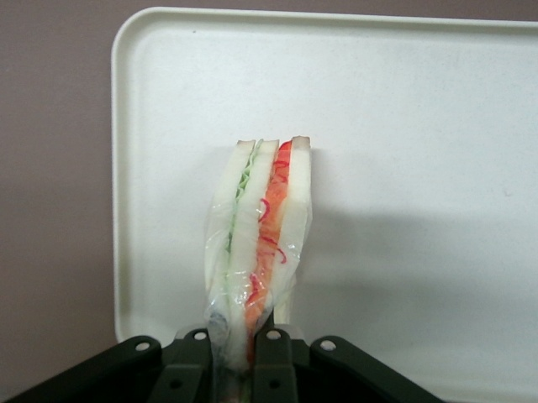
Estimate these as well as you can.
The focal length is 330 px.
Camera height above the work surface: 237 millimetres
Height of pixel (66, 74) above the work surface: 0 millimetres
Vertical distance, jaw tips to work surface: 86 millimetres
